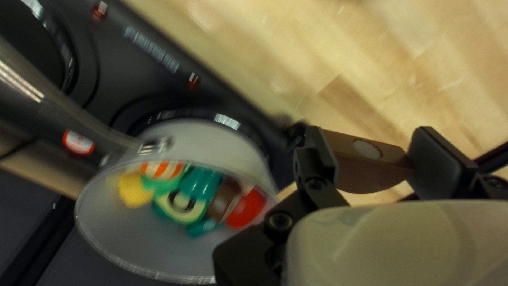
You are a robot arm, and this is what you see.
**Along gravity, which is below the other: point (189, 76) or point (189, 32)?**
point (189, 32)

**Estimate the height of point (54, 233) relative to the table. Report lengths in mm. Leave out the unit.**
30

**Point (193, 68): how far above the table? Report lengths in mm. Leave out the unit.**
55

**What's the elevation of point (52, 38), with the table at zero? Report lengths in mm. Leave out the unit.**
67

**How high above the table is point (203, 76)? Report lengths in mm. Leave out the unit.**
55

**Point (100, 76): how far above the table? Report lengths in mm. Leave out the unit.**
61

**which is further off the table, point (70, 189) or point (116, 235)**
point (116, 235)

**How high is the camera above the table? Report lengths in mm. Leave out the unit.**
313

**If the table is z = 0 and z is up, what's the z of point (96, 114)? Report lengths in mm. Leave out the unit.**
61

